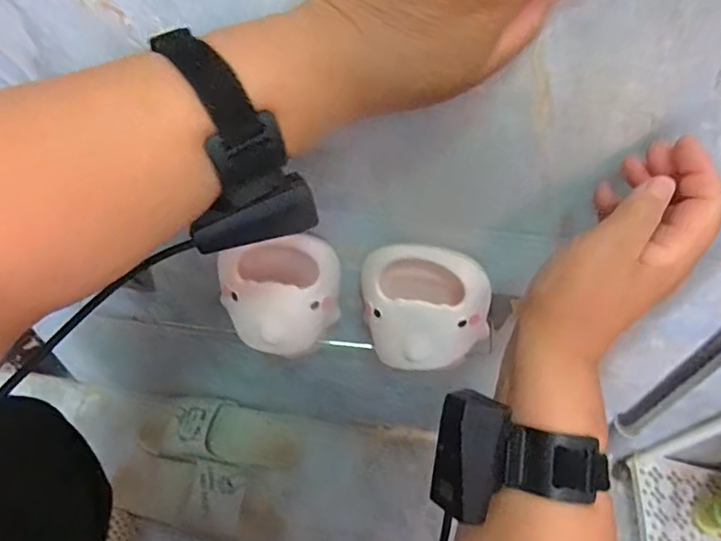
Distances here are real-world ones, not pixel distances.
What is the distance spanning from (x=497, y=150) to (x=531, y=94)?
5.1 centimetres

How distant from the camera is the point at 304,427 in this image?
88.8 cm

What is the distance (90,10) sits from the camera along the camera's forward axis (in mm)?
310

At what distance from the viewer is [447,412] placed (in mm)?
306

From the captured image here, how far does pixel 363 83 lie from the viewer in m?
0.26

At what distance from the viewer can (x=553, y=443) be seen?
30.4cm

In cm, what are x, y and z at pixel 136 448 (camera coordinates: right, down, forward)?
(-36.3, 28.8, 83.0)

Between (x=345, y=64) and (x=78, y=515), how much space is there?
1.569ft

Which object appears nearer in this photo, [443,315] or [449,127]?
[449,127]

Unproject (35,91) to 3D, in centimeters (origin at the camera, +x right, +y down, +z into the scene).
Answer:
(-13.4, -7.4, 20.8)

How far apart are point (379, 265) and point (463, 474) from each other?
0.21m

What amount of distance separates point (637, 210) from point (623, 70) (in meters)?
0.09

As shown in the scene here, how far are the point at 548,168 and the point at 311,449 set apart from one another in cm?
65.1

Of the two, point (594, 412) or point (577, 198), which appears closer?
point (594, 412)

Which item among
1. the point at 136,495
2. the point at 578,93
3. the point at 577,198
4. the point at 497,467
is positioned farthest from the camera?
the point at 136,495

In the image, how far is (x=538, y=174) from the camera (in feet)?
1.31

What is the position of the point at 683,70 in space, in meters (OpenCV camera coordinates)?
(0.188, -0.117, 0.327)

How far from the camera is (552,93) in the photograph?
1.124ft

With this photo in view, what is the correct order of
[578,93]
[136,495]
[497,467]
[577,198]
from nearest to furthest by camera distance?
[497,467] < [578,93] < [577,198] < [136,495]

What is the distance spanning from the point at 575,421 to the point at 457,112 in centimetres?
20.5

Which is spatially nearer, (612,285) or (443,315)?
(612,285)

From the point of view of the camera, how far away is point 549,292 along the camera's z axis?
0.32m

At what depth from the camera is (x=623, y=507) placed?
0.90m
